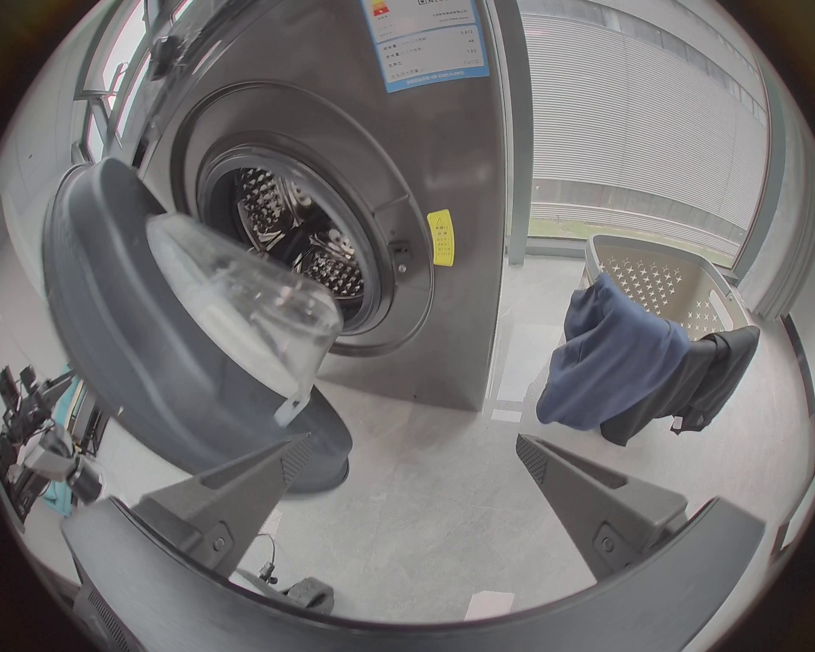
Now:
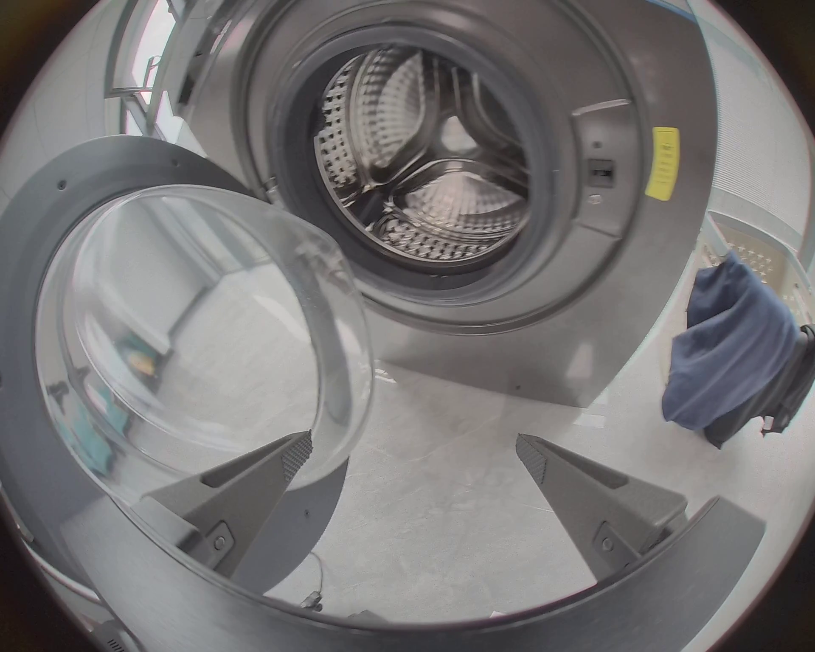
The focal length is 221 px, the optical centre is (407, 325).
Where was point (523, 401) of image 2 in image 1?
[427, 408]
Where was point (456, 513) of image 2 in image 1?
[372, 504]
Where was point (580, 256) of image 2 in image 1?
[408, 304]
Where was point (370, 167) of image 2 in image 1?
[297, 206]
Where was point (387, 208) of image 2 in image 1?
[312, 242]
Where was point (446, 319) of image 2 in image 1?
[343, 344]
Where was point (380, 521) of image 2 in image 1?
[312, 514]
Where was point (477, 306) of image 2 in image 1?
[358, 336]
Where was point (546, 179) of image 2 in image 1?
[366, 258]
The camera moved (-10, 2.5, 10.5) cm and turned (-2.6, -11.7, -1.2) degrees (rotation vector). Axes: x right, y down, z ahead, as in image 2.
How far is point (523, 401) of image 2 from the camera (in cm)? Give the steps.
Same point in image 1: (427, 408)
Lens distortion: too large to triangulate
Estimated depth ~ 45.6 cm
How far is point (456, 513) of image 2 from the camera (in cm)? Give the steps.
Same point in image 1: (372, 504)
Lens distortion: too large to triangulate
Estimated depth ~ 35.9 cm
